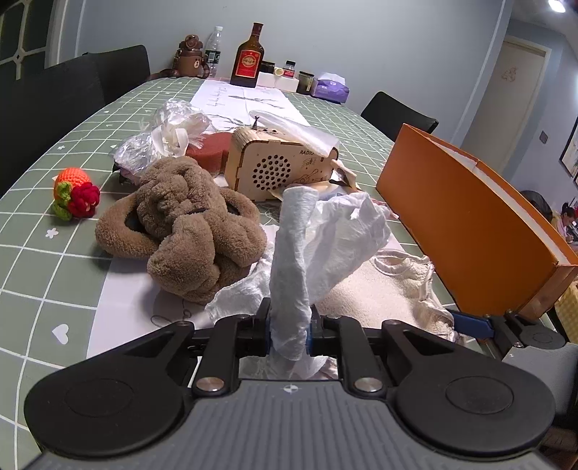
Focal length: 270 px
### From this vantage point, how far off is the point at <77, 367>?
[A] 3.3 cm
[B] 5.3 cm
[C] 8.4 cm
B

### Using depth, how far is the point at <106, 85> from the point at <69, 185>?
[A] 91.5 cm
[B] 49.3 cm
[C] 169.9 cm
B

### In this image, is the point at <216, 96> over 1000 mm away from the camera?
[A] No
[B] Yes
A

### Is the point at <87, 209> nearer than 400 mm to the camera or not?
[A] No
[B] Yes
B

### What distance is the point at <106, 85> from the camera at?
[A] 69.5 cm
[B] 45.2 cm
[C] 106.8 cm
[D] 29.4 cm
B

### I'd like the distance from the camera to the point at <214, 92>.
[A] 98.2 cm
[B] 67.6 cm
B

